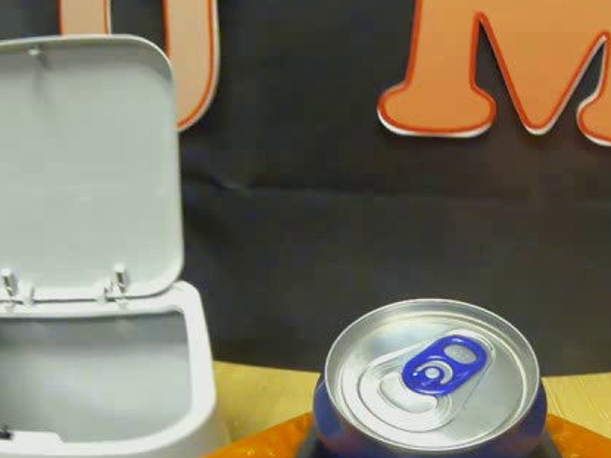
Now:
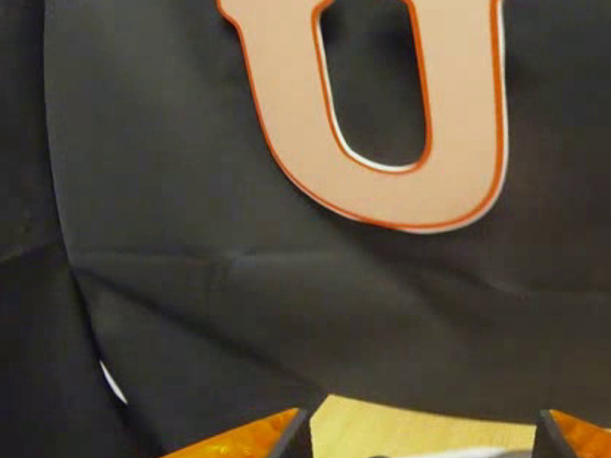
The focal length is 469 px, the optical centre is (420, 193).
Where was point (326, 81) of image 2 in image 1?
[108, 18]
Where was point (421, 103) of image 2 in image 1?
[165, 28]
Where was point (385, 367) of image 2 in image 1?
hidden
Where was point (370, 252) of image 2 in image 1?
hidden
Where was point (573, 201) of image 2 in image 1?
[275, 100]
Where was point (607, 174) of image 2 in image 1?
[301, 75]
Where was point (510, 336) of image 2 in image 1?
[242, 241]
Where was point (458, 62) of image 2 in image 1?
out of view
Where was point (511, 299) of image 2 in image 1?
[236, 200]
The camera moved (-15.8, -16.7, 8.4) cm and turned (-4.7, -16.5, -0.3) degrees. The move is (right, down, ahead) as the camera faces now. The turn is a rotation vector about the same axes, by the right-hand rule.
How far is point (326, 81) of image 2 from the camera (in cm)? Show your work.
Match in image 1: (108, 18)
Lens distortion: too large to triangulate
Estimated depth ≈ 45.3 cm
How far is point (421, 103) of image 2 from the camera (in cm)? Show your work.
Match in image 1: (165, 28)
Lens distortion: too large to triangulate
Estimated depth ≈ 43.9 cm
